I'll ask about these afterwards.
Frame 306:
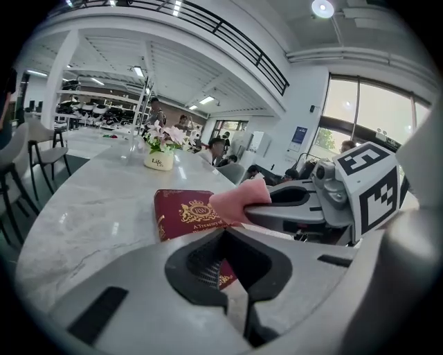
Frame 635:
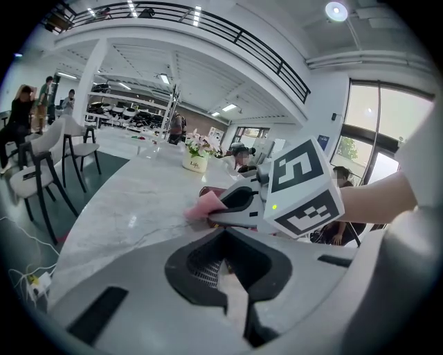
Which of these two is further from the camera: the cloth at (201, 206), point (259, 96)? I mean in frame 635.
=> point (259, 96)
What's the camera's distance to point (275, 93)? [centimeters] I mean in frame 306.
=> ~221.6 centimeters
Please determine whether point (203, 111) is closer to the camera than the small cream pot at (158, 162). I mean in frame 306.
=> no
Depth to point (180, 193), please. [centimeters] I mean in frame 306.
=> ~24.4 centimeters
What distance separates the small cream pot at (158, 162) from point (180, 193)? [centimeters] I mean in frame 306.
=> ~23.6 centimeters
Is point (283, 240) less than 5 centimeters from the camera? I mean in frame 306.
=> no
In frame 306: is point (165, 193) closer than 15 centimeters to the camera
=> no
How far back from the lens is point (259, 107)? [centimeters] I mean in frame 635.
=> ~337.2 centimeters
